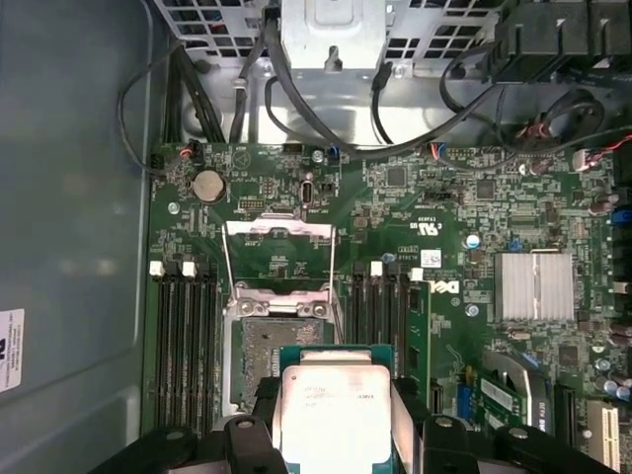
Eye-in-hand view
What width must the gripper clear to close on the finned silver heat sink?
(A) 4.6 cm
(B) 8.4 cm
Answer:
A
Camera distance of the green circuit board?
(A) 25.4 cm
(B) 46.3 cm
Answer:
A
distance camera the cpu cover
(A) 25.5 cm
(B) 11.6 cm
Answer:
A
